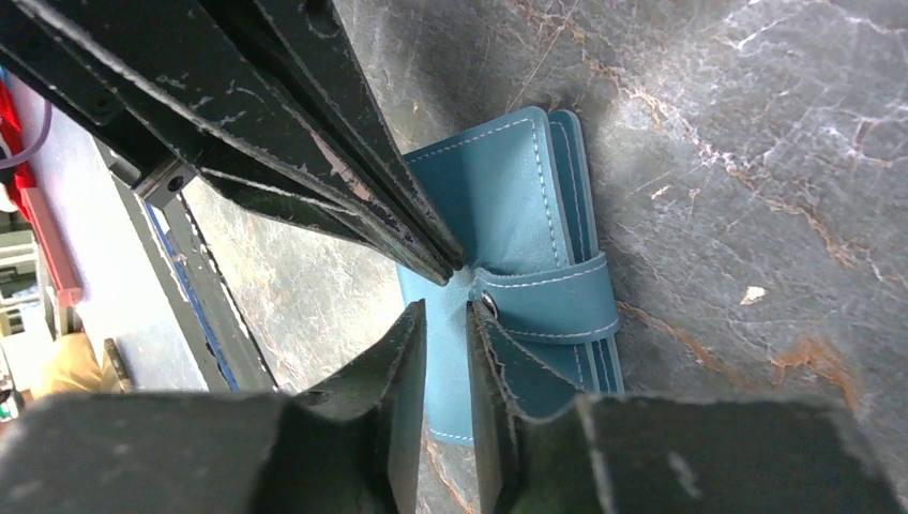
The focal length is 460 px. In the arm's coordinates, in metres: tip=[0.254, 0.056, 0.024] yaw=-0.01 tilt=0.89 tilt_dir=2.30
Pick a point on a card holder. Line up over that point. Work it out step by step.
Card holder: pixel (502, 176)
Where the gripper would land: (487, 291)
Offset right in the image: about 0.017 m
Offset up in the image: about 0.044 m
Image right, in the arm's axes = (cos(yaw), sin(yaw)) = (cos(-0.01), sin(-0.01)) = (1.000, -0.010)
Image up, in the arm's axes = (-sin(yaw), cos(yaw)) = (0.010, 1.000)
Move = offset right * image right + offset up * image up = 0.017 * (1.000, -0.010) + 0.044 * (0.010, 1.000) = (0.017, 0.044) m
New position = tip + move = (0.254, 0.056) + (0.017, 0.044) = (0.271, 0.100) m
Length of the move = sqrt(0.017^2 + 0.044^2) = 0.047 m
Lined up to begin with (within 0.02 m)? 0.047 >= 0.02, so no
